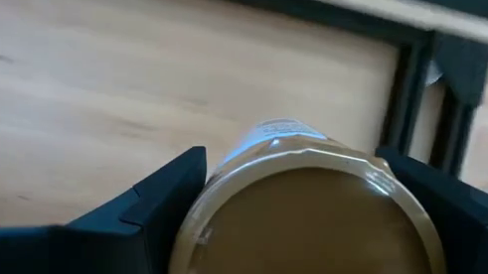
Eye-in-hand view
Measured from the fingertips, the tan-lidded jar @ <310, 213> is 4.2 cm away.
